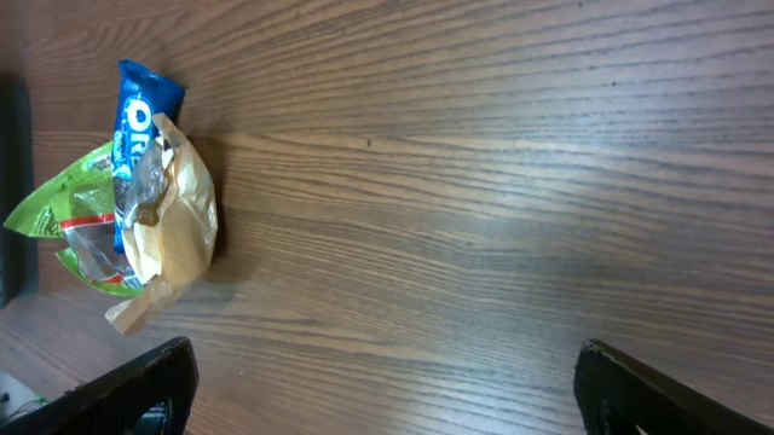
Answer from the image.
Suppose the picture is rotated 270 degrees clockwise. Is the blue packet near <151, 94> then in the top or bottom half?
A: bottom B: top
A: bottom
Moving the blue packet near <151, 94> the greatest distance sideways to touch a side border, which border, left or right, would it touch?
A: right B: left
A: right
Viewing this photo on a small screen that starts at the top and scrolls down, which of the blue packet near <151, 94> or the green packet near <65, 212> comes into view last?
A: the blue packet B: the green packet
B: the green packet
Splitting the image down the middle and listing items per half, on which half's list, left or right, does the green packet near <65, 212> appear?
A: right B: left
B: left
